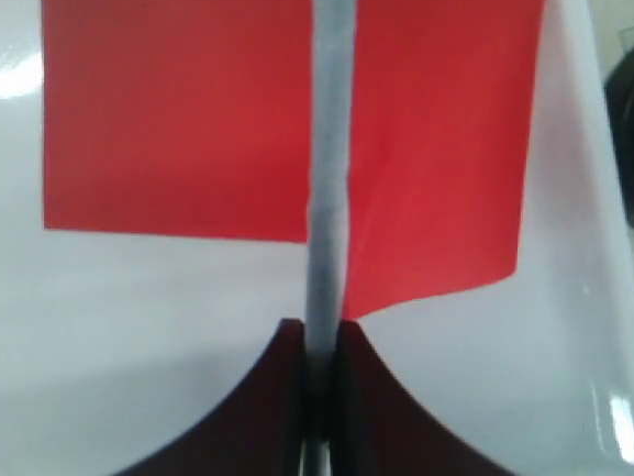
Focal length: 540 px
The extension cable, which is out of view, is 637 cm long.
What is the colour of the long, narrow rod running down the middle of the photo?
The long, narrow rod is grey.
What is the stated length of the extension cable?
The extension cable is stated to be 637 cm long.
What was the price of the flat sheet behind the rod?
The photo cannot show that.
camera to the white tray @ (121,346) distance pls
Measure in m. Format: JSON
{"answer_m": 0.162}
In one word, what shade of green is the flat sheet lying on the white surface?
Red
